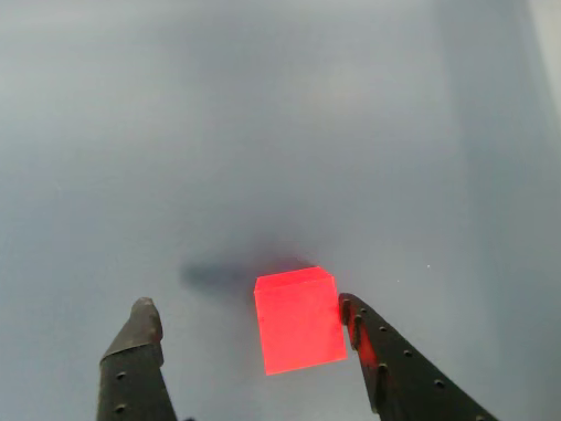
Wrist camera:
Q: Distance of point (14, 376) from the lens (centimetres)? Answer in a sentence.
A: The camera is separated from point (14, 376) by 14.6 cm.
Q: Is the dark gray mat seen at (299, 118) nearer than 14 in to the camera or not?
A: yep
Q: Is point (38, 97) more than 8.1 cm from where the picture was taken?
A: yep
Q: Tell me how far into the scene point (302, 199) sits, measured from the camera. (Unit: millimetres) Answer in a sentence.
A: Relative to the camera, point (302, 199) sits at a depth of 156 mm.
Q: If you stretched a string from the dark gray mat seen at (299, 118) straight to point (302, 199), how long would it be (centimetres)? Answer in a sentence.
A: The segment joining the dark gray mat seen at (299, 118) and point (302, 199) has a length of 4.6 cm.
